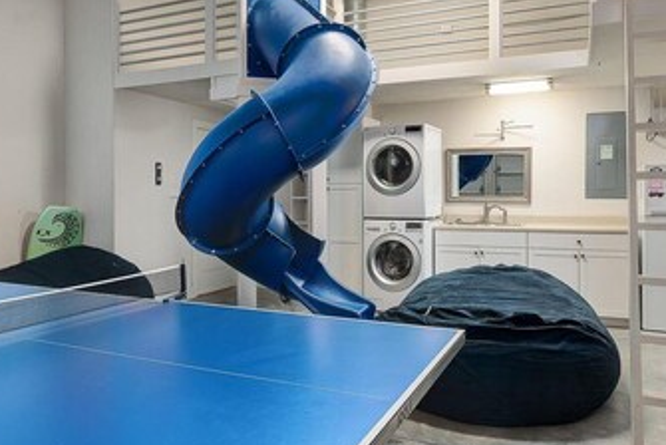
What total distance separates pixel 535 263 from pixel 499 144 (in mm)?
1554

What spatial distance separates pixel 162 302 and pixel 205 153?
850 millimetres

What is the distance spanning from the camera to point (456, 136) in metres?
6.46

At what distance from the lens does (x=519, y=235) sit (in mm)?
5462

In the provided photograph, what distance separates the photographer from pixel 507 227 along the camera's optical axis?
18.1 ft

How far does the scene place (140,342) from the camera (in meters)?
1.88

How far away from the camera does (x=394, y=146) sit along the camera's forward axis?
5834 millimetres

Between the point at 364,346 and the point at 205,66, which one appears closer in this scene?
the point at 364,346

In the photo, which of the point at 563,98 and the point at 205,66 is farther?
the point at 563,98

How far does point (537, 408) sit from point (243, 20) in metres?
2.56

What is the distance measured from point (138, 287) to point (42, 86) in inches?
114

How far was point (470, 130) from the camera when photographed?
21.0 feet

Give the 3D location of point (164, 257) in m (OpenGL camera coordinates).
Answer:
(-1.98, -0.40, -6.34)

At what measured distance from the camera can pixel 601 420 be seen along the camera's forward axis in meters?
3.22

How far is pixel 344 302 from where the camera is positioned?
282cm

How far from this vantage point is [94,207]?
5.63 m

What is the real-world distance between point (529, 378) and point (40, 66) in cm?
535

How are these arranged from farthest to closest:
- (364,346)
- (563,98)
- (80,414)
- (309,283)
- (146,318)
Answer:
(563,98) → (309,283) → (146,318) → (364,346) → (80,414)

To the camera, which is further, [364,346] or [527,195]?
[527,195]

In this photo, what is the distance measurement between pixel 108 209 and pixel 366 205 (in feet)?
8.86

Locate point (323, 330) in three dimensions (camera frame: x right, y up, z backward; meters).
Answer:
(-0.04, -0.40, -2.05)

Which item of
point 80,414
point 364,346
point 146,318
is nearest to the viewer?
point 80,414

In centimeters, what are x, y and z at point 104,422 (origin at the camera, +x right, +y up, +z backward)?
(-51, -44, -120)
